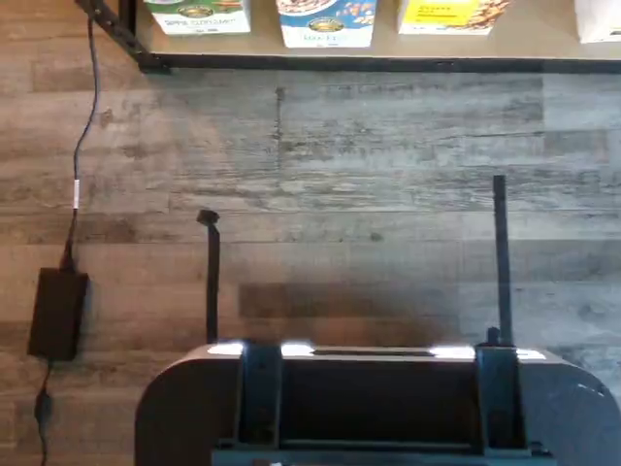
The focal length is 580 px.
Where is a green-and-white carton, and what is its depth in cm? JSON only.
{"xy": [179, 16], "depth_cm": 79.8}
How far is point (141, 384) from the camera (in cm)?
95.0
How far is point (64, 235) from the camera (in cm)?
95.8
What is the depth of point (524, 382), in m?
0.602
